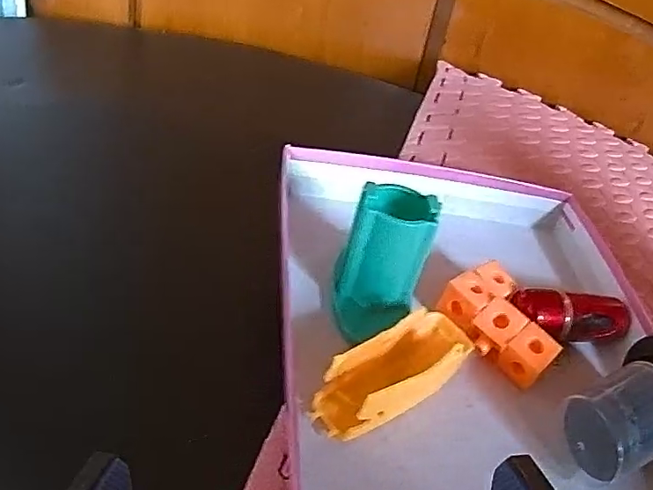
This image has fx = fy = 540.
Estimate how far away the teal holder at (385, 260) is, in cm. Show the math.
Real span ~ 3.7 cm
Opposite edges: (339, 254), (420, 278)
Apparent span = sqrt((420 - 339)**2 + (278 - 254)**2) = 84 px
Depth = focal length * real span / apparent span = 540 * 3.7 / 84 = 23.8 cm
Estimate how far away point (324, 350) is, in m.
0.230
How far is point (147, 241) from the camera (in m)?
0.308
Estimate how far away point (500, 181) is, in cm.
30.6
